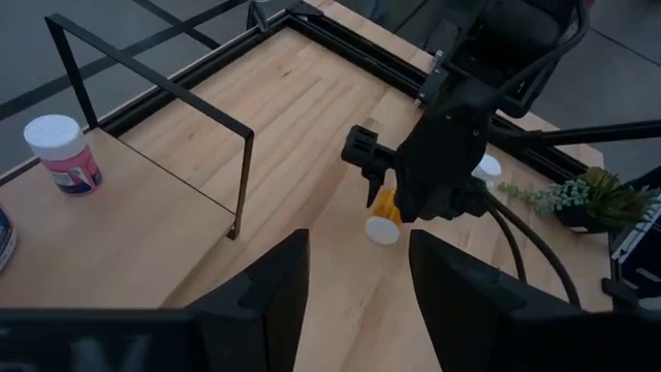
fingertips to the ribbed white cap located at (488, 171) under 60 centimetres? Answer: yep
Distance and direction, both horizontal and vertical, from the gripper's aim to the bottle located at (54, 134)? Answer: 24.6 centimetres left and 0.3 centimetres up.
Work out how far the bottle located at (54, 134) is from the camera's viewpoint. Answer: That's 27.9 centimetres.
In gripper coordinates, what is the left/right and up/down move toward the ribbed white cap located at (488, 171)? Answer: You'd move 20.8 centimetres right and 8.1 centimetres down.
